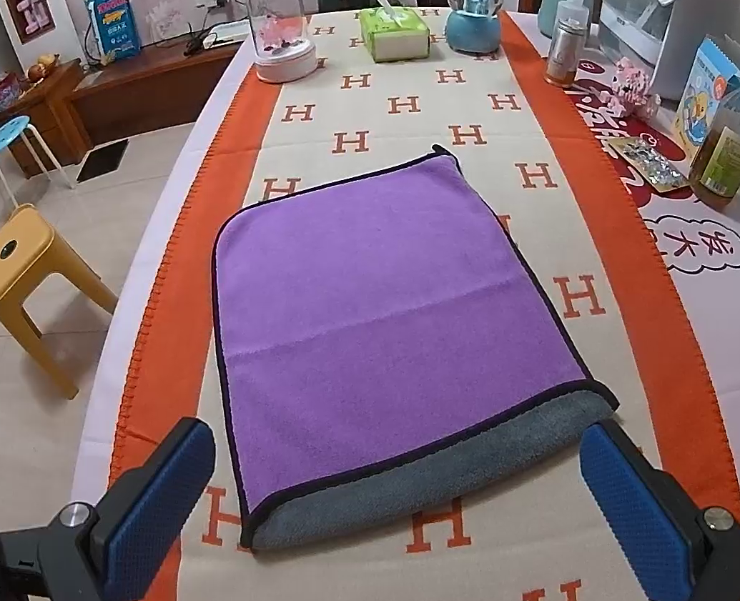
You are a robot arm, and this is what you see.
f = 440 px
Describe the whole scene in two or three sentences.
A purple cloth with a black border and a grey underside lies on a long table, with one edge folded over. The table has a cream runner with orange borders and a repeated letter H pattern, and a tissue pack and other small items sit towards the far end. Two gripper fingers with blue pads reach in from the bottom corners, and a yellow stool stands on the tiled floor to the left.
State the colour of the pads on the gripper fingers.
Blue
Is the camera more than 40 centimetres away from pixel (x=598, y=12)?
Yes
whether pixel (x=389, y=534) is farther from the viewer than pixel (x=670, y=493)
Yes
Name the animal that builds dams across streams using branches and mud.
The beaver
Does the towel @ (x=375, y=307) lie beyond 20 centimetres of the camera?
Yes
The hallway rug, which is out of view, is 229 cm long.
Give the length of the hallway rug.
229 cm
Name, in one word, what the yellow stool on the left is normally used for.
Sitting
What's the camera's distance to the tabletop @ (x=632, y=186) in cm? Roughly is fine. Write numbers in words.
Forty-seven centimetres
